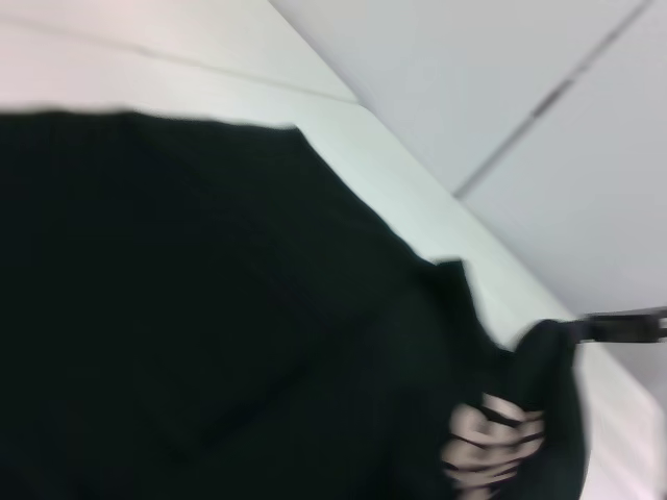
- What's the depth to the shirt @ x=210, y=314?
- ~35.0 cm
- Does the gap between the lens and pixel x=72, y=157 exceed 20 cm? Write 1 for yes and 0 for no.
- 1
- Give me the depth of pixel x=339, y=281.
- ~47.0 cm
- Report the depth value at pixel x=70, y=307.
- ~28.9 cm
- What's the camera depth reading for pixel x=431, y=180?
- ~91.9 cm
